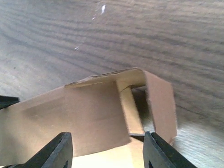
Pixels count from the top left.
[request] Depth estimate for the box seen at (92, 115), please. Reply in plain English.
[reply] About 12 cm from the camera.
[request] Of the point at (217, 58) and the point at (19, 98), which sits deeper in the scene? Reply in plain English.
[reply] The point at (19, 98) is farther.
[request] I'd like the distance from the camera to the point at (213, 121). Reply in plain English.
[reply] It's 16 cm away.
